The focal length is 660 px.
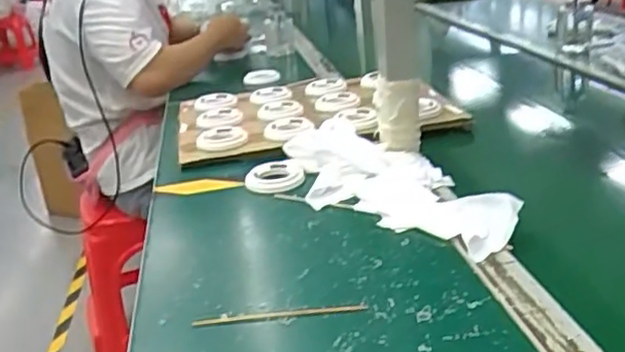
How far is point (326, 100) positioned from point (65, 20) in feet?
1.965

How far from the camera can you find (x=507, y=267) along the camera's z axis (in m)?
0.598

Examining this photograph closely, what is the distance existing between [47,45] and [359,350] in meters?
1.251

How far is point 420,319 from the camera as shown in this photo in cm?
53.5

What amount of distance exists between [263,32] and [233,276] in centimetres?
125.2

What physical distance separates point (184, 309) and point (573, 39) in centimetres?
126.6

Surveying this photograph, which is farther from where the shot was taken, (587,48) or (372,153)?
(587,48)

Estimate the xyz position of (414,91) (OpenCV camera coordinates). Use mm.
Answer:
(137, -114, 884)

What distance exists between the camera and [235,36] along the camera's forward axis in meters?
1.589

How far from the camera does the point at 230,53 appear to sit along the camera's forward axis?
1.665m

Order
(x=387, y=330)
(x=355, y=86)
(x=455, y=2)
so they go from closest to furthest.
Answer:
(x=387, y=330)
(x=355, y=86)
(x=455, y=2)

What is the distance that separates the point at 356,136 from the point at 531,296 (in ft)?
1.400

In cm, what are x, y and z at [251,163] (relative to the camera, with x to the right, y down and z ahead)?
(-8.4, -1.8, 91.6)

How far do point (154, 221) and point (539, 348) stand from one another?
0.460m

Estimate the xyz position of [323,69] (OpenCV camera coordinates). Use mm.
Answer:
(26, -247, 1528)

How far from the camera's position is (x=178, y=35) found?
186.3 cm

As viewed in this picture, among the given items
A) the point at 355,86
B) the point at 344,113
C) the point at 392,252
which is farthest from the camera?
the point at 355,86

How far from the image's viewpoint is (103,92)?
1486 millimetres

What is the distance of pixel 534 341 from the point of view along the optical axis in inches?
19.66

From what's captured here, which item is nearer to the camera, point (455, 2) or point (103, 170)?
point (103, 170)

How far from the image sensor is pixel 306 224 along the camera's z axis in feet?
2.354

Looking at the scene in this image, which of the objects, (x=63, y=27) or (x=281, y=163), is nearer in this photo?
(x=281, y=163)

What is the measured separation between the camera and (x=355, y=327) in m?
0.533
